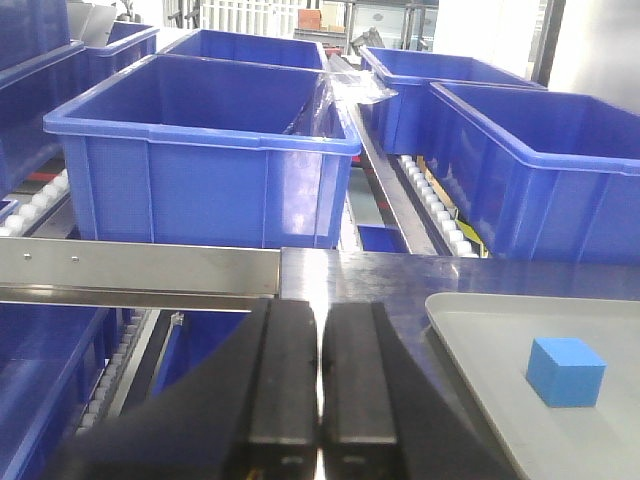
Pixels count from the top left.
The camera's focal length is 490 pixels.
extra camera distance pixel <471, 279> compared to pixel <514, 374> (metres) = 0.17
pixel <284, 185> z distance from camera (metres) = 0.58
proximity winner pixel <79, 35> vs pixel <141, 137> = pixel <141, 137>
